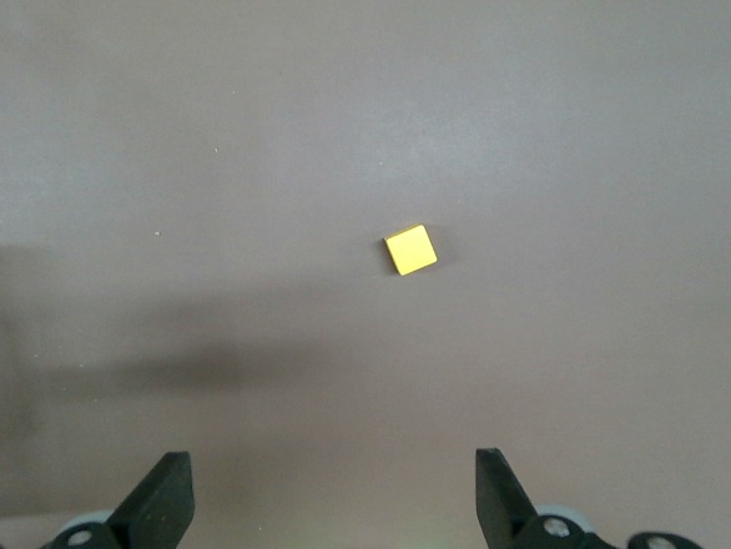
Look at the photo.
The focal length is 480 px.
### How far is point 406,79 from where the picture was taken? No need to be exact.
625 mm

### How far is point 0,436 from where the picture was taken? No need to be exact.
687 mm

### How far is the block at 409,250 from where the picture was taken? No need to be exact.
617 mm

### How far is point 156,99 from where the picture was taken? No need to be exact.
625 mm

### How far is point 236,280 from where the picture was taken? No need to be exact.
660 mm

